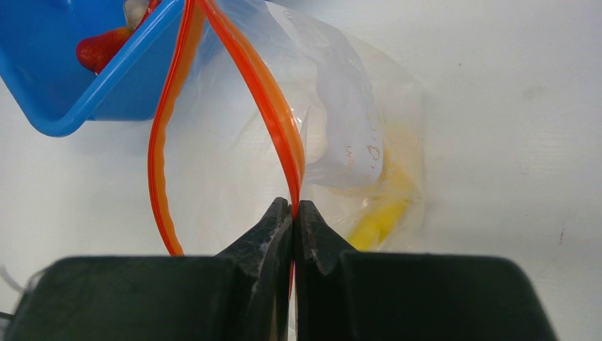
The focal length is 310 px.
Q: How much farther from the camera is pixel column 96, row 232 than pixel column 138, row 58? Write numbers in words.
A: fifteen centimetres
Q: From where this photo was taken, how far away is pixel column 527, row 99? Write numbers in words.
A: thirty centimetres
Q: Is the separation between pixel column 469, row 79 and the camera under 10 centimetres?
A: no
Q: How far into the scene is pixel column 566, row 322, counting from the camera? Write numbers in words.
A: twenty-nine centimetres
Q: For this image, determine the depth of pixel column 528, row 37. Write numbers in words.
A: thirty centimetres
Q: Can you tell how far pixel column 457, row 223 is from the camera? Write numbers in words.
A: thirty-one centimetres
